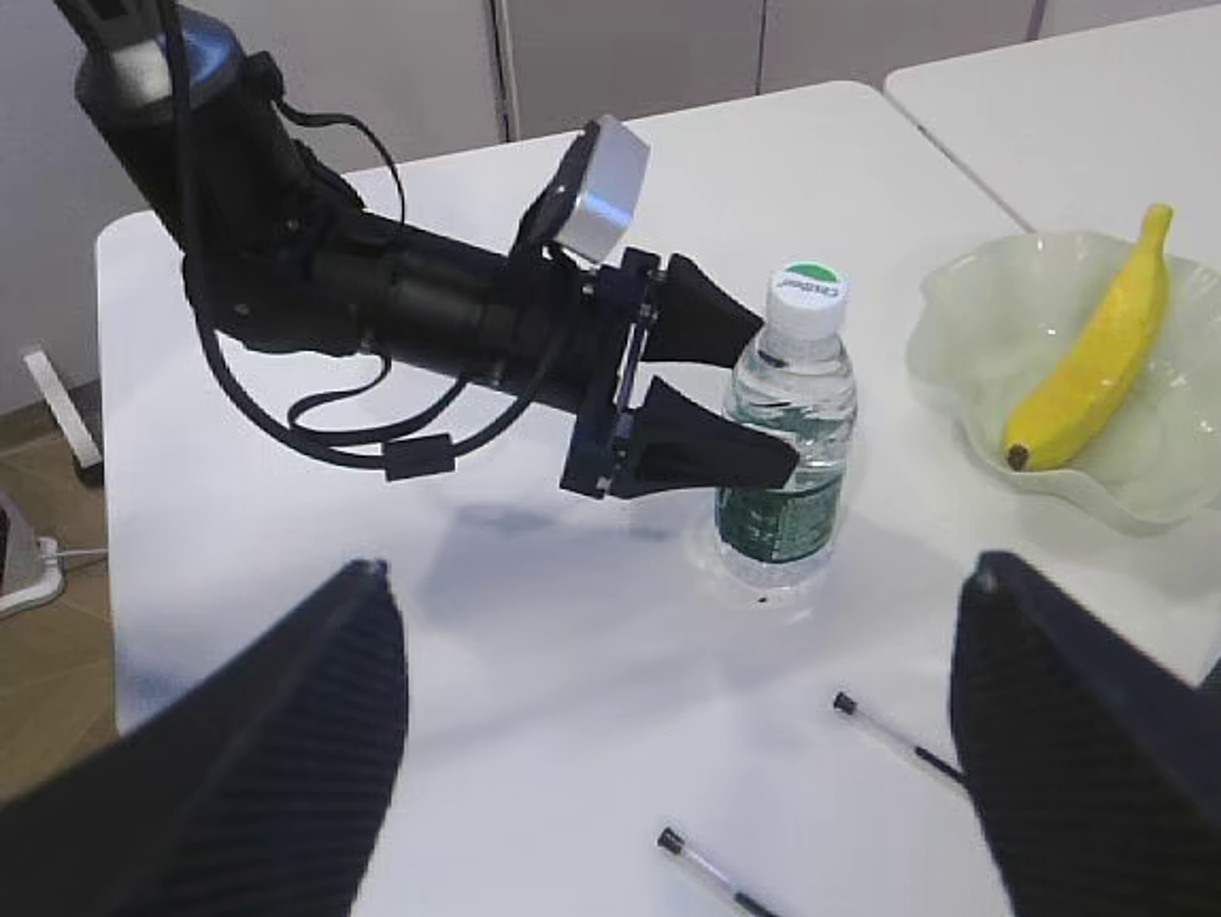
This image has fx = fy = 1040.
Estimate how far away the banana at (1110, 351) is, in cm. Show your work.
True size: about 3.7 cm
Edge pixels: (1082, 332), (1138, 370)
Apparent size = sqrt((1138 - 1082)^2 + (370 - 332)^2) = 68 px
Depth = focal length * true size / apparent size = 1040 * 3.7 / 68 = 56.6 cm
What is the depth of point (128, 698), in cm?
48.1
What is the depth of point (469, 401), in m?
0.612
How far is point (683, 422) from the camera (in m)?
0.418
